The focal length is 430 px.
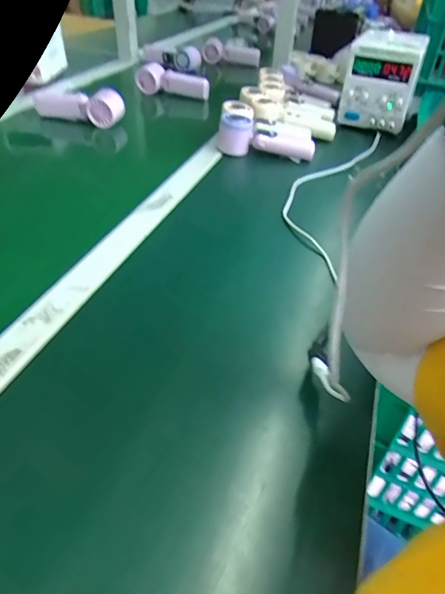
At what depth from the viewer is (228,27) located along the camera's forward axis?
211.5cm

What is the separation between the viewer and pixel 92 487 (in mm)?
576

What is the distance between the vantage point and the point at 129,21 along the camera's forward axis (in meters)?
1.192

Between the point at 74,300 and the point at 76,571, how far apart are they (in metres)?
0.343

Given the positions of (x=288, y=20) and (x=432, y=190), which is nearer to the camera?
(x=432, y=190)

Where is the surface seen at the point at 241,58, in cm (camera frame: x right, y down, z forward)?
(6.2, -75.4, 135.0)

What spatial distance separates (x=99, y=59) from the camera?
1.287 meters

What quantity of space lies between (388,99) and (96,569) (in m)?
0.924

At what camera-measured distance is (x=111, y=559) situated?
1.792 feet

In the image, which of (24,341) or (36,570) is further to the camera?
(36,570)

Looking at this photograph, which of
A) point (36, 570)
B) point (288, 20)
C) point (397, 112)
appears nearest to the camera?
point (36, 570)

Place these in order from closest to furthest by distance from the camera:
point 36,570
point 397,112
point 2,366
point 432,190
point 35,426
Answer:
point 432,190
point 2,366
point 36,570
point 35,426
point 397,112

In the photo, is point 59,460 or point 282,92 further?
point 282,92

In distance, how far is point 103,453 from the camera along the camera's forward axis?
59.2 cm

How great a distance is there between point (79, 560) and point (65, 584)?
0.026 m

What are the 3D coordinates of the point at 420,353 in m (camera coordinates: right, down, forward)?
(0.110, 0.031, 0.234)

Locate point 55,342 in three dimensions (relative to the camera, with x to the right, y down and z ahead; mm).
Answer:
(-230, 62, 600)

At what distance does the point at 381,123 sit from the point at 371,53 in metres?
0.132

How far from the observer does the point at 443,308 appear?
0.194m

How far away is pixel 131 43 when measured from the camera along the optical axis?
1.184 metres

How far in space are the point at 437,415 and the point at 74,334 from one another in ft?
1.615

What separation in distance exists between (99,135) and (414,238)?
0.804m

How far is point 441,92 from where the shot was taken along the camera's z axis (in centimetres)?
109.8
